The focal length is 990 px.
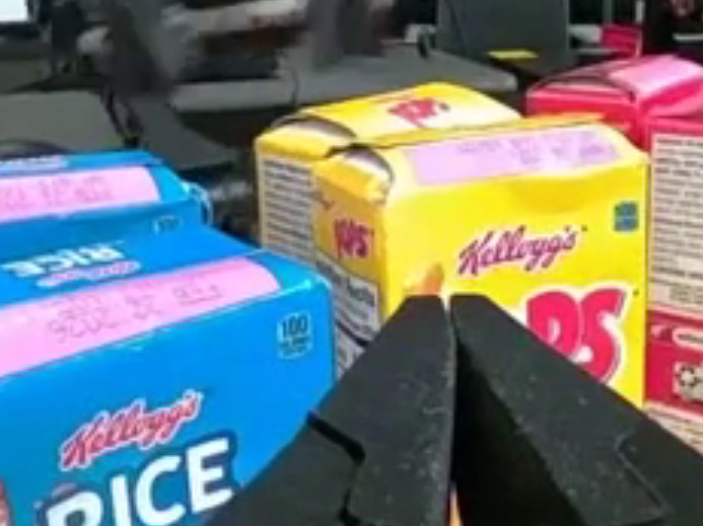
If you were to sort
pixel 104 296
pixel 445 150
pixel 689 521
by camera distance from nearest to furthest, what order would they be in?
pixel 689 521
pixel 104 296
pixel 445 150

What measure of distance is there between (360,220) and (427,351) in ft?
0.417

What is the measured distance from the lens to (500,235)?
0.739 ft

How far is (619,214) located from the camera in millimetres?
238

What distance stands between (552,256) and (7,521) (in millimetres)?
139

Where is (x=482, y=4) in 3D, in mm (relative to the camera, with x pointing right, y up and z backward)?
(464, 914, -3403)

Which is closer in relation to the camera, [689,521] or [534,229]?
[689,521]

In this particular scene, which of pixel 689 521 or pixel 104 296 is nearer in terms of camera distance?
pixel 689 521

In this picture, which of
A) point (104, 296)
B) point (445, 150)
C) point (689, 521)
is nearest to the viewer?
point (689, 521)

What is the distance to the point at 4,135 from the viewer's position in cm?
131.8

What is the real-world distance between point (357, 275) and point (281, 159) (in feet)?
0.160

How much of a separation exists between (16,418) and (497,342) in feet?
0.242

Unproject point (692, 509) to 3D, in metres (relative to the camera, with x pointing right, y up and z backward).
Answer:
(0.021, -0.015, -0.063)

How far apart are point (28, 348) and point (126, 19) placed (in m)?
0.400

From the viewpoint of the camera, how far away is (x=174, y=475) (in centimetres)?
15.4

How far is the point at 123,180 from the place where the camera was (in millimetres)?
222

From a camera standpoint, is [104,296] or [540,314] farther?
[540,314]

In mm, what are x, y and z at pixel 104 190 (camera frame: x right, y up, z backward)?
(-54, 16, -219)

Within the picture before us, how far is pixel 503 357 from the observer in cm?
8.8

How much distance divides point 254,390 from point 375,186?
0.225 ft

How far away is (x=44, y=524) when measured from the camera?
0.462ft

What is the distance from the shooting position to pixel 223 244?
175mm

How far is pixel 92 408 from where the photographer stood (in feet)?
0.464
